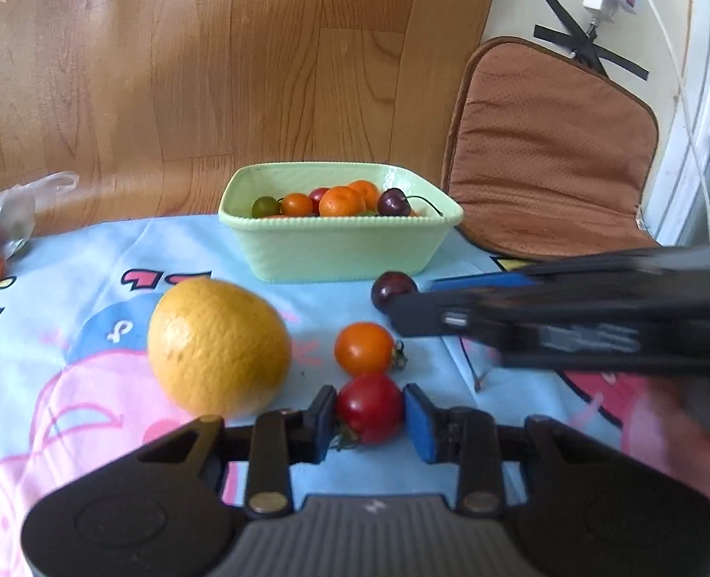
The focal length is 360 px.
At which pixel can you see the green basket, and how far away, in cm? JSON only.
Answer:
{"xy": [336, 253], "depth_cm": 23.1}

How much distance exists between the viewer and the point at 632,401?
0.17 m

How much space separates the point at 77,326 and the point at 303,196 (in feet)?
0.73

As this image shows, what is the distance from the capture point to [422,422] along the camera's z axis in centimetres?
11.0

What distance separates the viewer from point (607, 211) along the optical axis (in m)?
0.44

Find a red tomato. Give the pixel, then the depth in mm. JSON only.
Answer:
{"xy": [370, 405], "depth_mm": 133}

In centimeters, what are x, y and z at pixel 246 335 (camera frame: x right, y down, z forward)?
(-4.0, 1.7, 12.9)

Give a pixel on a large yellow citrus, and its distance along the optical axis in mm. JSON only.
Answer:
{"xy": [218, 345], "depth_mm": 122}

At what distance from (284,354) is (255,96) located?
306mm

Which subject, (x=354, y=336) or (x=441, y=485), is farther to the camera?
(x=354, y=336)

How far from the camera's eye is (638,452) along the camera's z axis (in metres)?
0.14

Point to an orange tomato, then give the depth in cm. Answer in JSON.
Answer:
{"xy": [364, 348], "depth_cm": 16.6}

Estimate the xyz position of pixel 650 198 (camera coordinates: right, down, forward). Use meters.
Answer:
(0.522, -0.173, 0.469)

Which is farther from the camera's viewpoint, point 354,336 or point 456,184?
point 456,184

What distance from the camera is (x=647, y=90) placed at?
35.6cm

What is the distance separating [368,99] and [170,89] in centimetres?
21.6

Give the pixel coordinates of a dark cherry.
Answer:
[393,287]

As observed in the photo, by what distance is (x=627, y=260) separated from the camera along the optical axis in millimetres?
122

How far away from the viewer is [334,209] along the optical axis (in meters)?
0.30

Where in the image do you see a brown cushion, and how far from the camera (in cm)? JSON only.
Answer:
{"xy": [550, 156], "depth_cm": 39.5}

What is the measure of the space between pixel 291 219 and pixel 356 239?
0.04 m

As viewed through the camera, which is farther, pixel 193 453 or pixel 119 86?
pixel 119 86

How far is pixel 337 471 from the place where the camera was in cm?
13.6
